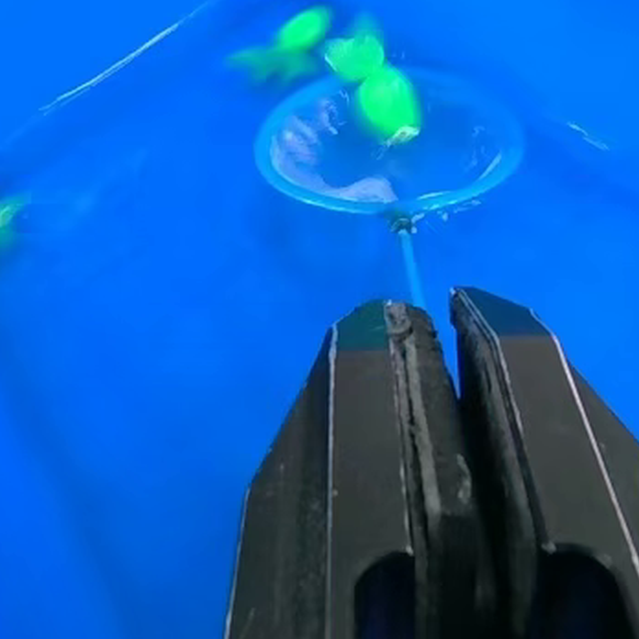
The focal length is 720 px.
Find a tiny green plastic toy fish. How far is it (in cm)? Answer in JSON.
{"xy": [287, 59], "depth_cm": 27.5}
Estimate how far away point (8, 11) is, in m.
0.242
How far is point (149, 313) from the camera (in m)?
0.214
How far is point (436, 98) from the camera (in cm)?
21.8
